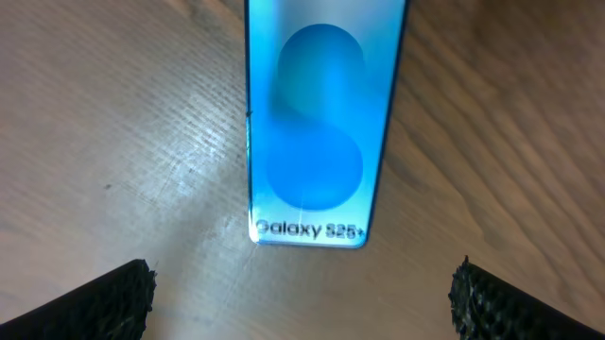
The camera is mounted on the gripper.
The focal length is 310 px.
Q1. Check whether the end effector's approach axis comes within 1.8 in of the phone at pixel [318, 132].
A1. yep

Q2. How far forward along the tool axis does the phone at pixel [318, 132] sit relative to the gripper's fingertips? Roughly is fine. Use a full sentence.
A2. The forward offset of the phone at pixel [318, 132] from the gripper's fingertips along the approach axis is 3 in.

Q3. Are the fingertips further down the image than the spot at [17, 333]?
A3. Nope.

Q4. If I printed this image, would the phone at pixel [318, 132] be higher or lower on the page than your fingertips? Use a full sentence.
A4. The phone at pixel [318, 132] is higher in the image.

